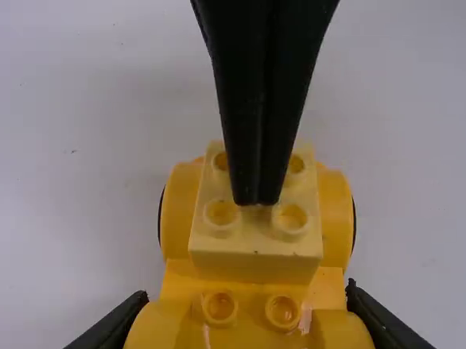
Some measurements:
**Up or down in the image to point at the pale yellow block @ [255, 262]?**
up

